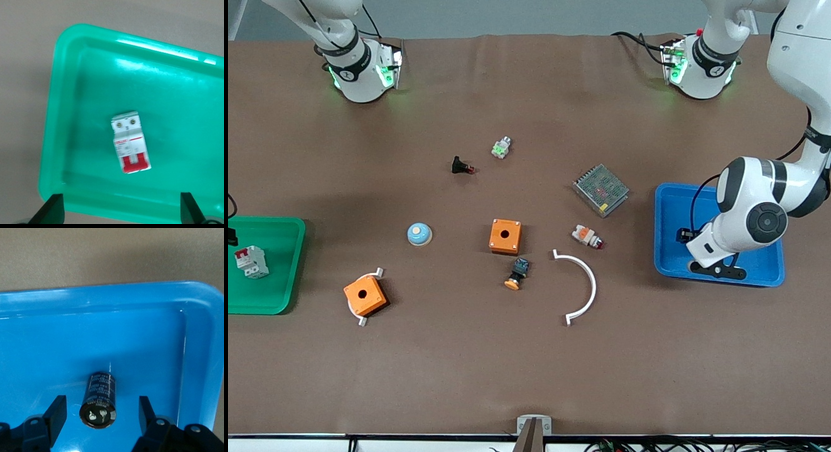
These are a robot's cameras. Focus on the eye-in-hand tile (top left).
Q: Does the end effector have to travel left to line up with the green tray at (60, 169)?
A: yes
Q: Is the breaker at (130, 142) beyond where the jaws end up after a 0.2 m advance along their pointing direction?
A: no
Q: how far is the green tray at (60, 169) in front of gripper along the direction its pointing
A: 0.155 m
